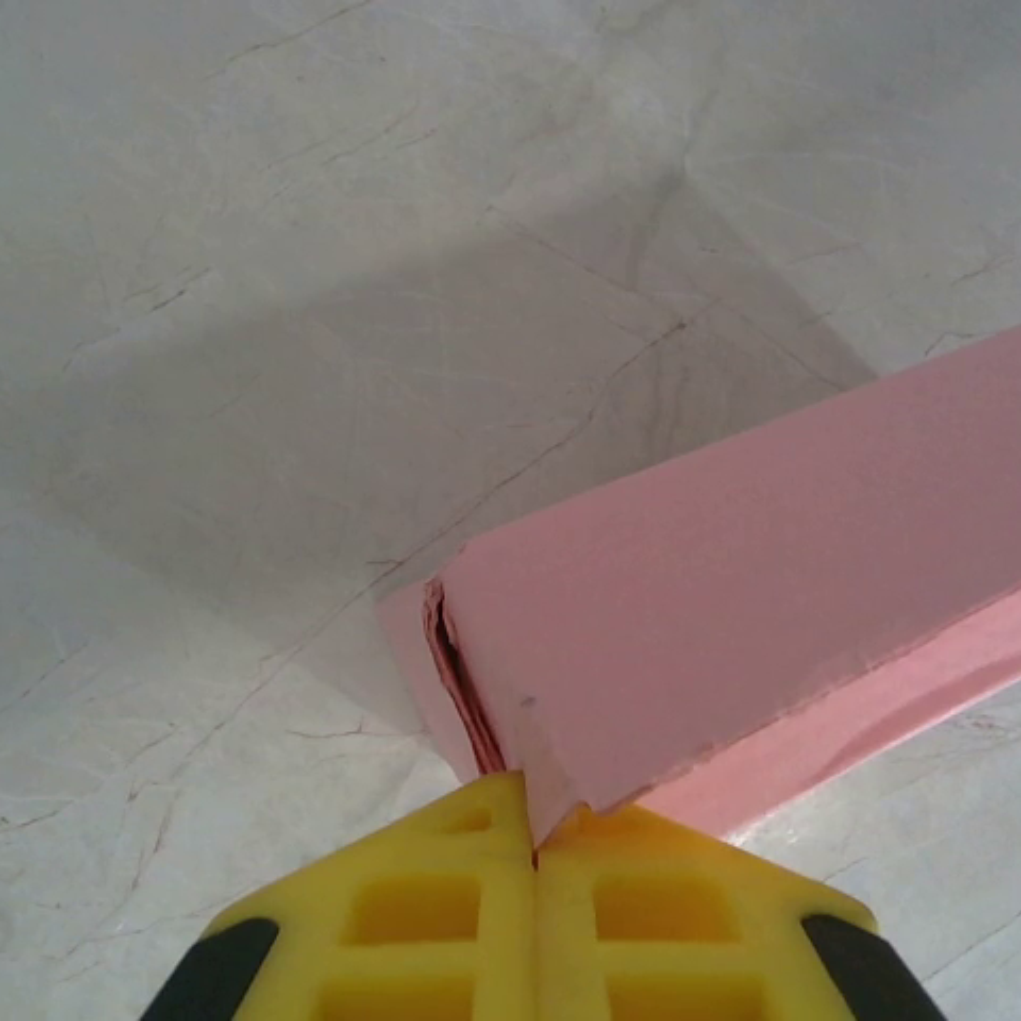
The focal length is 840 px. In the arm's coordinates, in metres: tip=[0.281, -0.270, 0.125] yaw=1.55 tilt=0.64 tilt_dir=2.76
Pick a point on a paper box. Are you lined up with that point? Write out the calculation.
Paper box: at (694, 639)
Going straight down, the gripper lands at: (413, 725)
Gap right in the image ≈ 0.013 m
Gap up in the image ≈ 0.021 m
Image right, in the arm's axes = (cos(yaw), sin(yaw)) = (cos(1.55), sin(1.55)) = (0.021, 1.000)
Image up, in the arm's axes = (-sin(yaw), cos(yaw)) = (-1.000, 0.021)
Move = gap right × image right + gap up × image up = 0.013 × (0.021, 1.000) + 0.021 × (-1.000, 0.021) = (-0.021, 0.013) m
Target = tip + move = (0.281, -0.270) + (-0.021, 0.013) = (0.260, -0.257) m
Distance to move = √((-0.021)² + 0.013²) = 0.025 m
Lined up (within 0.02 m)? 0.025 ≥ 0.02, so no
